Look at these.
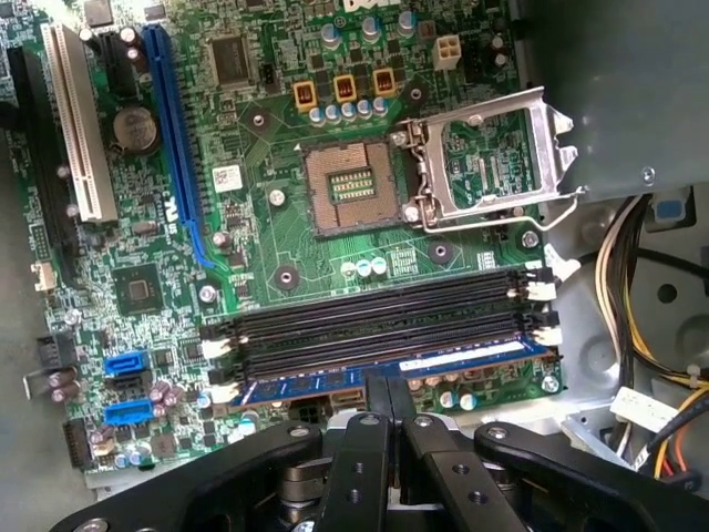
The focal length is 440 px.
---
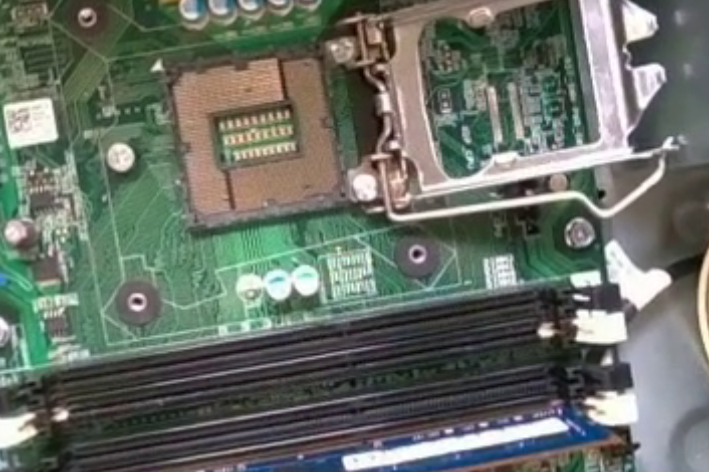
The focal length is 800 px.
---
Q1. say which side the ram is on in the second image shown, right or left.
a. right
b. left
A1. a

